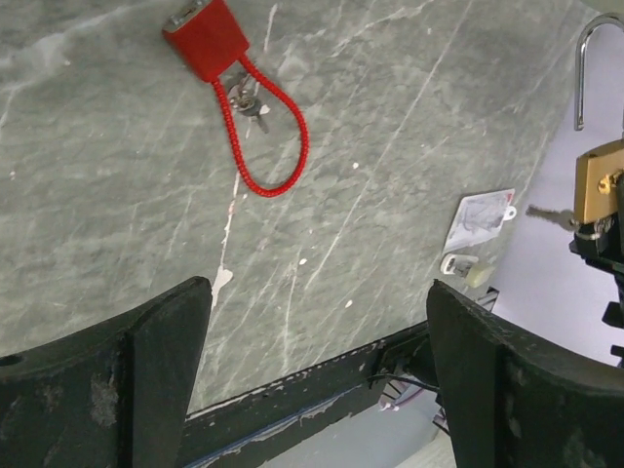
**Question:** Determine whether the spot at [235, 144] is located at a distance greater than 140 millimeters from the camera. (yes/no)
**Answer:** yes

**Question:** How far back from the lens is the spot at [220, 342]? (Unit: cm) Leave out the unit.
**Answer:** 34.7

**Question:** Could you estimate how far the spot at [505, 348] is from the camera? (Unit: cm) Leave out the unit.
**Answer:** 8.3

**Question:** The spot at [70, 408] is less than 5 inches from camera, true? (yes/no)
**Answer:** yes

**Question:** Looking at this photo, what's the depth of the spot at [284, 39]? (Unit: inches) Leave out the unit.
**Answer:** 10.5

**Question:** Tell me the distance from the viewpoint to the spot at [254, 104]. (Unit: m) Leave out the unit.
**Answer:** 0.271

